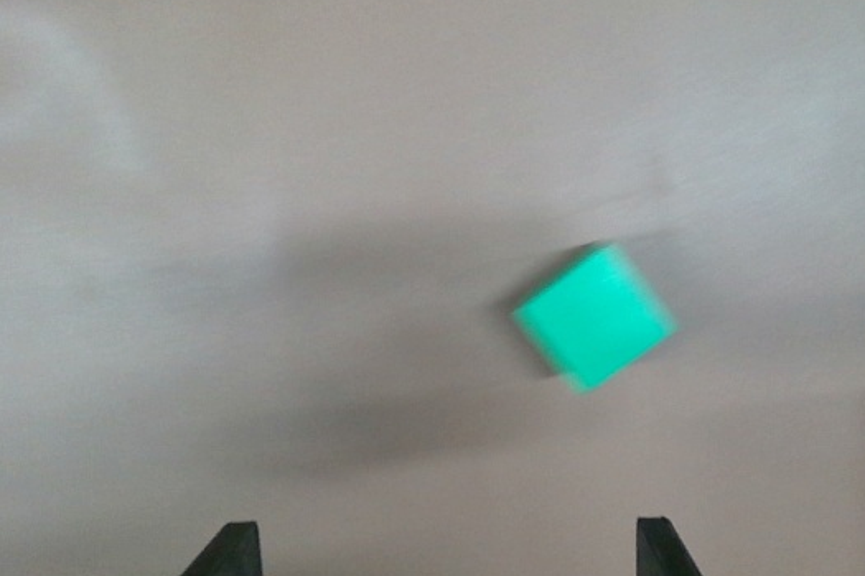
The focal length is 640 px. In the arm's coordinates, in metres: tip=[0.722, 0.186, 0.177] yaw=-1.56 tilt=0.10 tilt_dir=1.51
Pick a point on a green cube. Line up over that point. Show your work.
Green cube: pixel (595, 318)
Going straight down, the gripper lands at: (501, 372)
Offset right in the image ≈ 0.046 m
Offset up in the image ≈ 0.037 m
Image right, in the arm's axes = (cos(yaw), sin(yaw)) = (cos(-1.56), sin(-1.56)) = (0.011, -1.000)
Image up, in the arm's axes = (-sin(yaw), cos(yaw)) = (1.000, 0.011)
Move = offset right · image right + offset up · image up = 0.046 · (0.011, -1.000) + 0.037 · (1.000, 0.011) = (0.038, -0.046) m
New position = tip + move = (0.722, 0.186) + (0.038, -0.046) = (0.760, 0.140) m
Distance to move = √(0.038² + (-0.046)²) = 0.060 m
Lined up before moving (within 0.02 m)? 0.060 ≥ 0.02, so no
